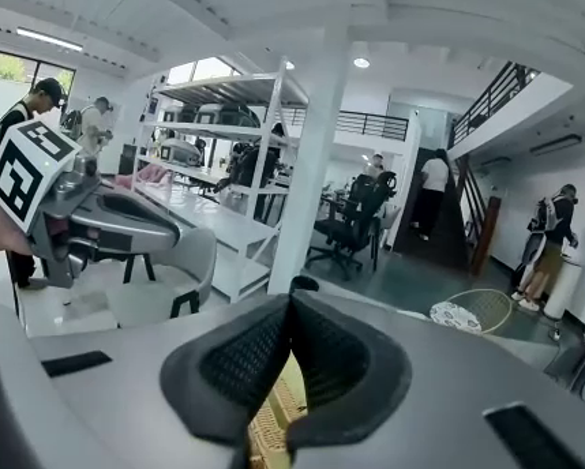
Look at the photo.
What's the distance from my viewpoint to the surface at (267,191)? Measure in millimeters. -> 1580mm
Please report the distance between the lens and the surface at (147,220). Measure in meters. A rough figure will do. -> 0.20m
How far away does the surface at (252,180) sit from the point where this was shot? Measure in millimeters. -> 1382mm
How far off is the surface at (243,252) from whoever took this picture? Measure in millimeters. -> 1580mm
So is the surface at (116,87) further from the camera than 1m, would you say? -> yes
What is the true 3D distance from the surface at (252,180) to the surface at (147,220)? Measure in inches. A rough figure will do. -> 49in
